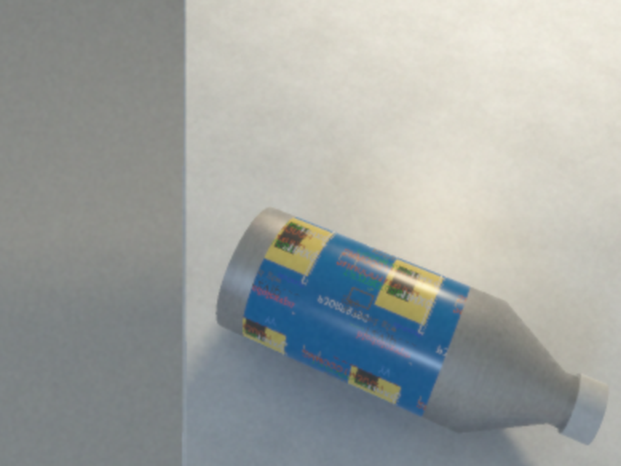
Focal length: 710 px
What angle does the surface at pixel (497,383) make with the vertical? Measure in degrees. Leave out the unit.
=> 37
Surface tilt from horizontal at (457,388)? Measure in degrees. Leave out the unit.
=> 60
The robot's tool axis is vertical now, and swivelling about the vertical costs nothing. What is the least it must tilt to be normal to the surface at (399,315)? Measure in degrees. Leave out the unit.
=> 25
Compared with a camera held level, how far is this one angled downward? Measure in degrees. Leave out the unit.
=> 47
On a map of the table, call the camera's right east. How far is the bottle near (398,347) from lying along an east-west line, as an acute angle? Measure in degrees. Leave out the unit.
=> 25
